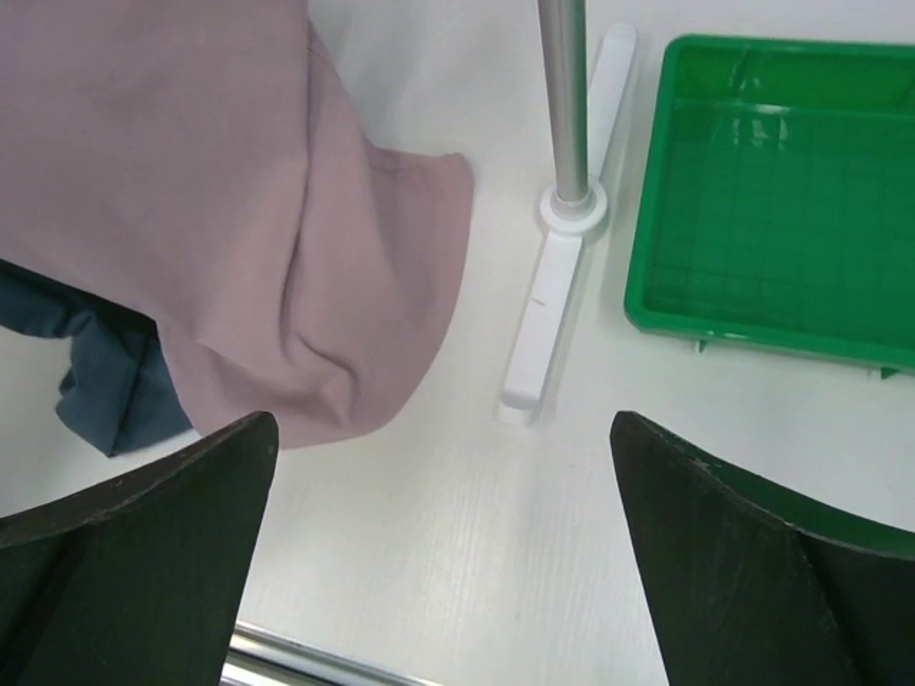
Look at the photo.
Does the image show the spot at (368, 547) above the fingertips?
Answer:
no
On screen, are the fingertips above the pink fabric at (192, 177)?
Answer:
no
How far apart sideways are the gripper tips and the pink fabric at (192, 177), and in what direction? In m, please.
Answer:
left by 0.191
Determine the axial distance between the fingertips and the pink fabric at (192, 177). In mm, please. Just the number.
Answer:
280
